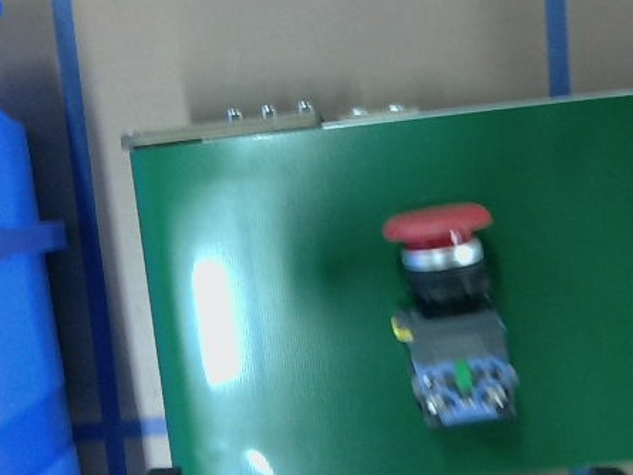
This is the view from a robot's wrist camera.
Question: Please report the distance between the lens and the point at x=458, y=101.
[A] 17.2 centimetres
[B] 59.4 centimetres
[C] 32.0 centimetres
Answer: [C]

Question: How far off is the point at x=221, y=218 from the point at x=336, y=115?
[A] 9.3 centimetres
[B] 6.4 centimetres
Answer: [A]

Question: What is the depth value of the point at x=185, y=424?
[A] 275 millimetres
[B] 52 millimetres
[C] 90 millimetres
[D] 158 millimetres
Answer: [A]

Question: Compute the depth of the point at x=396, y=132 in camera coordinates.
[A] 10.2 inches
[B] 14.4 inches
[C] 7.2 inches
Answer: [A]

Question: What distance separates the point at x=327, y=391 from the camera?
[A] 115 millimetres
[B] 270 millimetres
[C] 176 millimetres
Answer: [B]

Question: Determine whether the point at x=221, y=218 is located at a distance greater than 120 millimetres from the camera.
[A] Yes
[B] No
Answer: [A]

